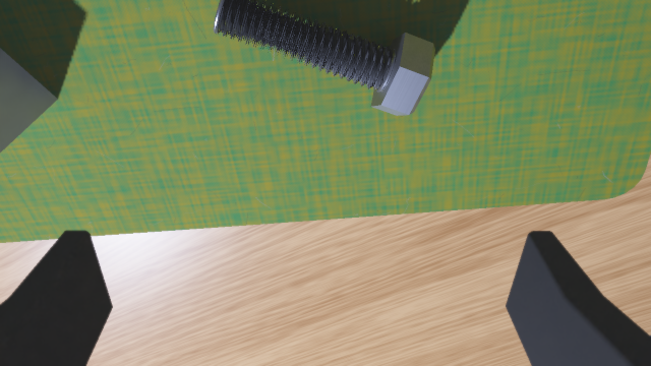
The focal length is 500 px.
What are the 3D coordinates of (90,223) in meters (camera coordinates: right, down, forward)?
(-0.137, 0.023, 0.289)

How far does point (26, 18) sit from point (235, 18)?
0.333ft

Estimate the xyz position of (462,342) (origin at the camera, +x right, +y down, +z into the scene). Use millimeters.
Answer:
(94, 110, 343)

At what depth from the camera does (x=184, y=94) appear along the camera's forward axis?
0.240 m

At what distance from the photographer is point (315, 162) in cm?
26.0

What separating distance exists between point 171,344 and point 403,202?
0.658 feet

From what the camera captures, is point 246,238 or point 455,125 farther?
point 246,238

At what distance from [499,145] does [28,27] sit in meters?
0.229

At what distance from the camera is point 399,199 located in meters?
0.273

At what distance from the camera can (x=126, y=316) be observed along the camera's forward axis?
33.7 cm

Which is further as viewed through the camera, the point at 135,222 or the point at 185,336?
the point at 185,336

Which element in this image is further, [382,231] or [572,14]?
[382,231]

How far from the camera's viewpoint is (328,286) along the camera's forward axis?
315mm

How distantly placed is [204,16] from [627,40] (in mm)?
186

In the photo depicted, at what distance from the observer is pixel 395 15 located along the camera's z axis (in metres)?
0.216

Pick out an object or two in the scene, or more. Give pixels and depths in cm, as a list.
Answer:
- bolt [337, 52]: 20.1 cm

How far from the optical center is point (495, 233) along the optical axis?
28.6 cm

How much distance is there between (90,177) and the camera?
0.270 meters
